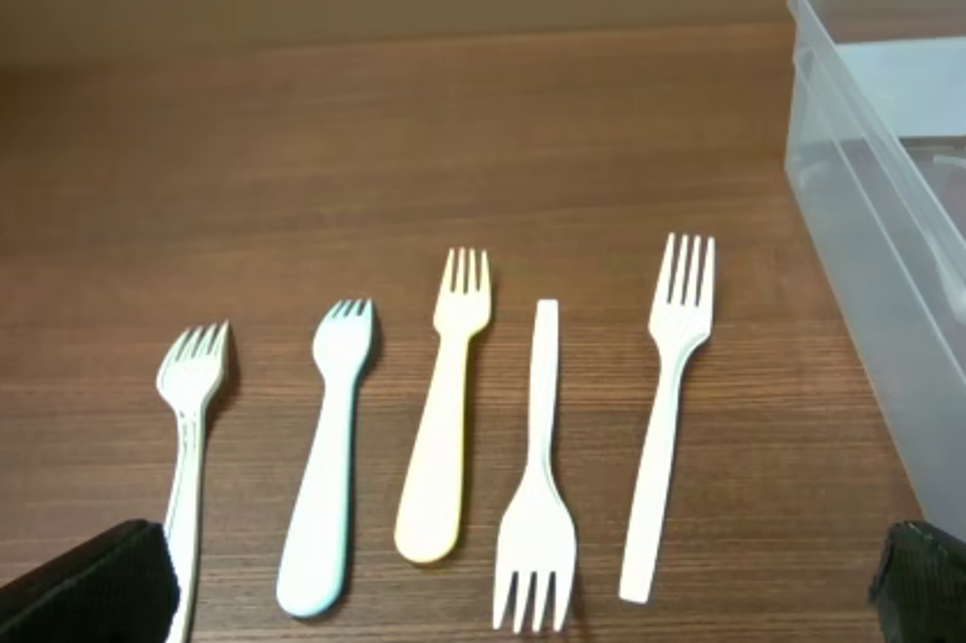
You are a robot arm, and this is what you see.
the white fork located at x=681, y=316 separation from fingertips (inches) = 9.9
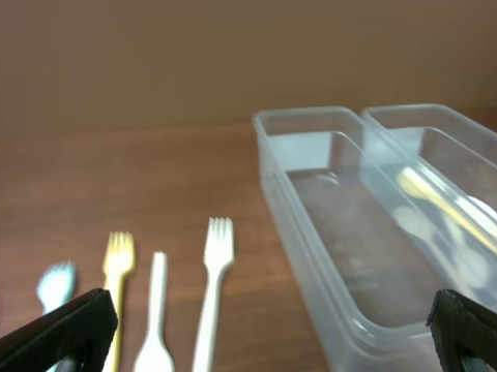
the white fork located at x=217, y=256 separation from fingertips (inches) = 10.5
